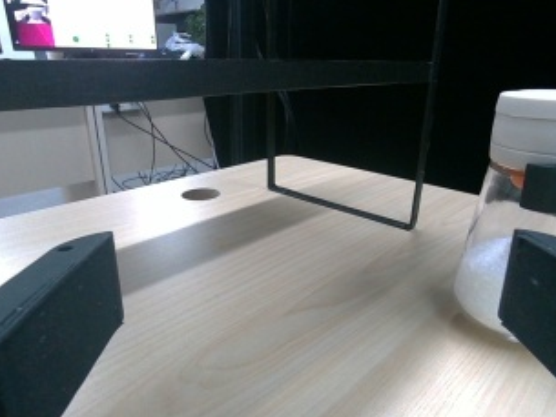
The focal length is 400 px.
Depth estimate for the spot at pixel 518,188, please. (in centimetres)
Around 20.6 cm.
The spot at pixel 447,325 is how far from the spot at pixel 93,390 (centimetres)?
Around 21.8 cm.
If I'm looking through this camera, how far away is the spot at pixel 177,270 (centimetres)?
Around 32.7 cm.
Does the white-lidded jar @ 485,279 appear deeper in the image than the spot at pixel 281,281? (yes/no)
No.
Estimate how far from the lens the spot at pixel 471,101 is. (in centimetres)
Around 105.3 cm.
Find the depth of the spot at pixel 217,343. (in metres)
Around 0.242 m.
